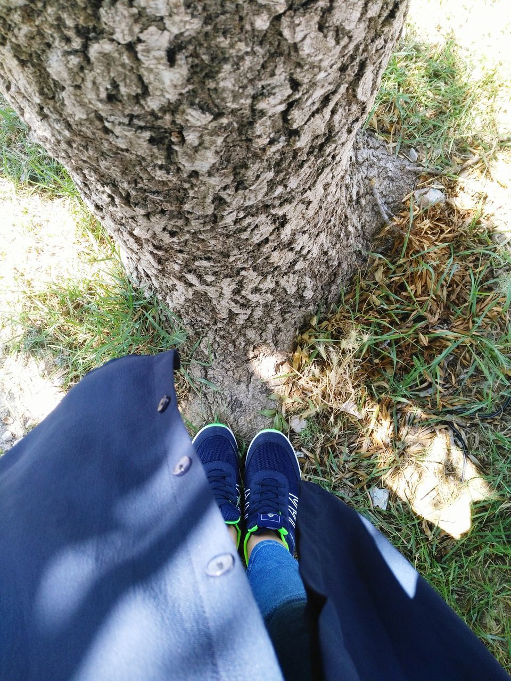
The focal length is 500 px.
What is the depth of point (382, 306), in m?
0.832
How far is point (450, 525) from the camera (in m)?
0.820
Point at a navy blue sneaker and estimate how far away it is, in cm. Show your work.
Position in the image: (272, 487)
Opposite edges: (270, 428), (291, 552)
Size in the image = √((291 − 270)² + (552 − 428)²) = 126 px
Physical size ≈ 22.0 cm
Depth = focal length × physical size / size in the image = 500 × 22.0 / 126 = 87.3 cm
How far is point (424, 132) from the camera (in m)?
0.883
